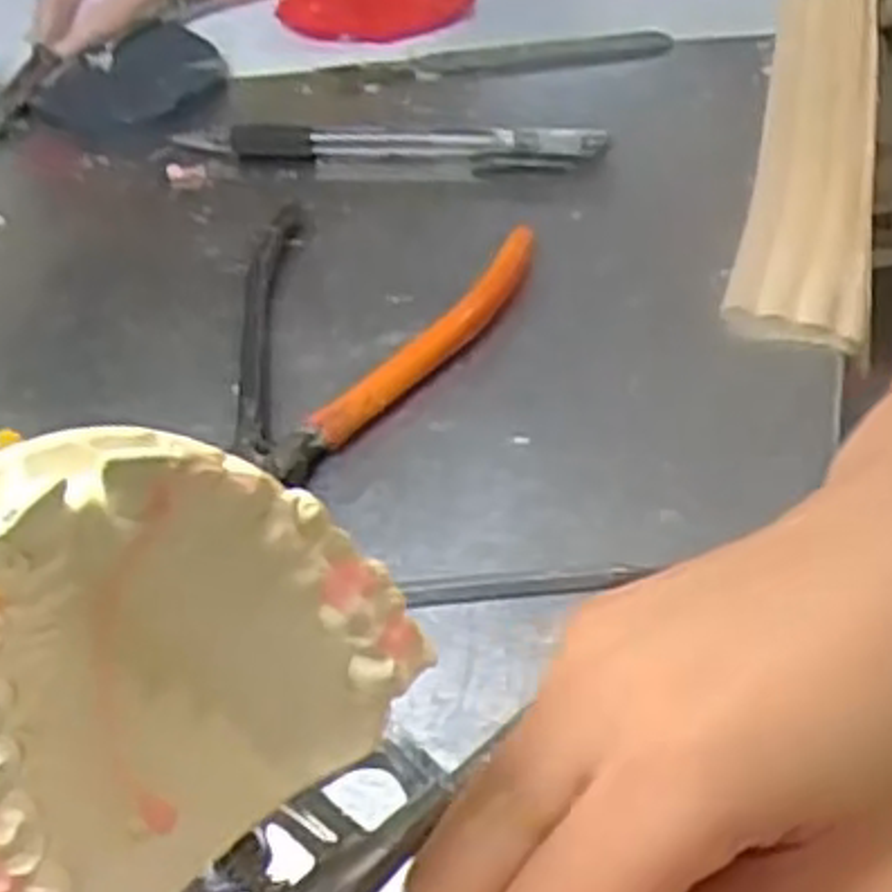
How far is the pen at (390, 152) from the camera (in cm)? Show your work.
Edge pixels: (170, 147), (607, 150)
Actual span parallel to the image plane ~ 15.6 cm
Apparent span = sqrt((607 - 170)**2 + (150 - 147)**2) = 437 px
Focal length ~ 1240 px
Distance from the camera = focal length * actual span / apparent span = 1240 * 15.6 / 437 = 44.3 cm
